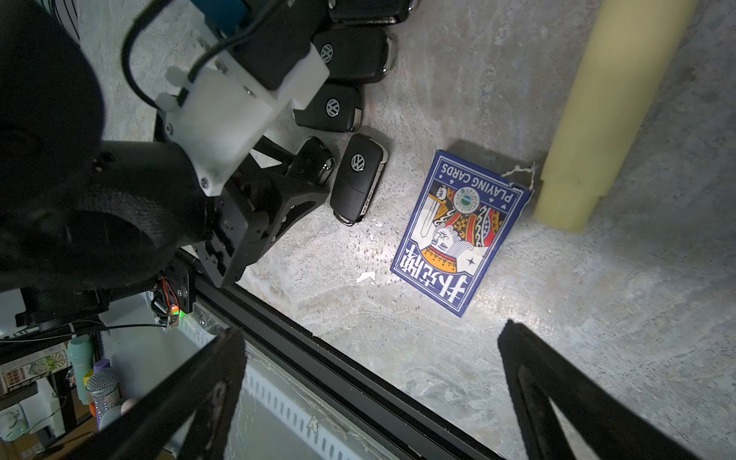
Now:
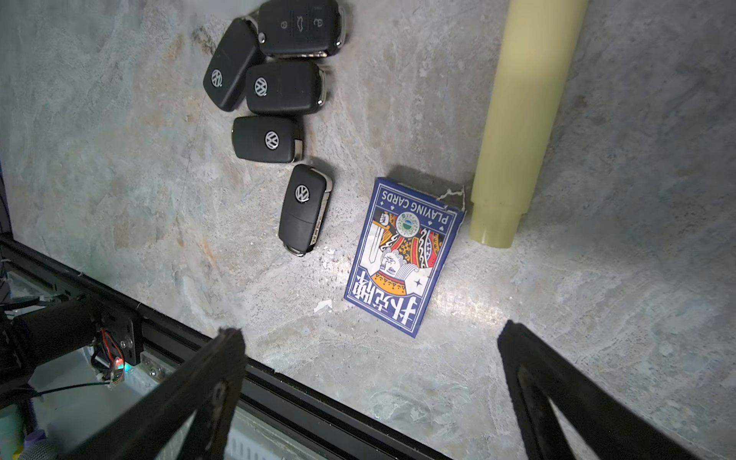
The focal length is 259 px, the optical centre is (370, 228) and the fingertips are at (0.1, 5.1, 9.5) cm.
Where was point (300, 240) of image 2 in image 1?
[351, 209]
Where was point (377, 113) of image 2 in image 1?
[443, 84]
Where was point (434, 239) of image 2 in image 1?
[494, 217]
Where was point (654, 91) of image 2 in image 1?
out of view
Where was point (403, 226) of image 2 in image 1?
[461, 201]
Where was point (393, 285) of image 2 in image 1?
[443, 261]
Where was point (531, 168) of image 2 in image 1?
[618, 146]
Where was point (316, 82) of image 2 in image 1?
[382, 49]
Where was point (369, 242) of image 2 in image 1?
[422, 215]
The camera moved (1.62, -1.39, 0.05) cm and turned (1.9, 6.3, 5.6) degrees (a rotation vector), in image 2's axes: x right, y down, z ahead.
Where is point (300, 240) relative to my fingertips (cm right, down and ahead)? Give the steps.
Same point in image 1: (351, 209)
Lens distortion: small
Corrected for the turn = (351, 209) rotated by (-1.9, -6.3, -5.6) degrees = (321, 221)
Parallax in x = 321 − 300 = 21 px
Pixels from centre = 321 − 370 = -49 px
Depth = (focal length × move right − pixels from centre × move ahead) / parallax = (259 × 1.62 − (-49) × 0.05) / 21 = (419.58 − (-2.45)) / 21 = 422.03 / 21 = 20.1 cm
Right of the camera = (x − centre x) × depth / focal length = (300 − 370) × 20.1 / 259 = -5.4 cm
Down from the camera = (y − centre y) × depth / focal length = (240 − 228) × 20.1 / 259 = 0.9 cm
From the fingertips = (right, down, depth) − fingertips = (-5.4, 0.9, 20.1) − (0.1, 5.1, 9.5) = (-5.5, -4.2, 10.6) cm
Between the fingers? no
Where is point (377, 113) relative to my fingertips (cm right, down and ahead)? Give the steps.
Same point in image 1: (443, 84)
Lens distortion: small
Corrected for the turn = (443, 84) rotated by (-1.9, -6.3, -5.6) degrees = (399, 93)
Parallax in x = 399 − 377 = 22 px
Pixels from centre = 399 − 370 = 29 px
Depth = (focal length × move right − pixels from centre × move ahead) / parallax = (259 × 1.62 − 29 × 0.05) / 22 = (419.58 − 1.45) / 22 = 418.13 / 22 = 19.0 cm
Right of the camera ≈ 0.5 cm
Down from the camera ≈ -7.9 cm
From the fingertips = (right, down, depth) − fingertips = (0.5, -7.9, 19.0) − (0.1, 5.1, 9.5) = (0.4, -13.0, 9.5) cm
Between the fingers? no
